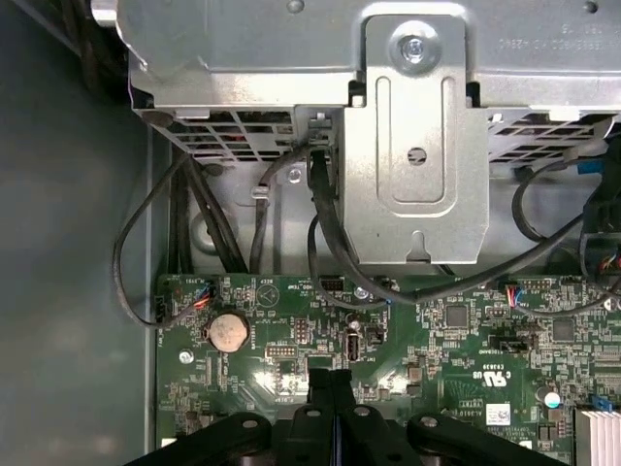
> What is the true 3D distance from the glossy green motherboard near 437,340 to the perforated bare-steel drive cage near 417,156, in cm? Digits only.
11.9
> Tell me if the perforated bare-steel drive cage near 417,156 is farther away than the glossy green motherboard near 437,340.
Nope
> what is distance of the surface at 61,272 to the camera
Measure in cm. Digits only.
13.1
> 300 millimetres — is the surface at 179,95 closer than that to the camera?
Yep
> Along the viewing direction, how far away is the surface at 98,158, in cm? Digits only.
15.5
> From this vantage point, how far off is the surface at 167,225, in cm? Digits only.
22.0
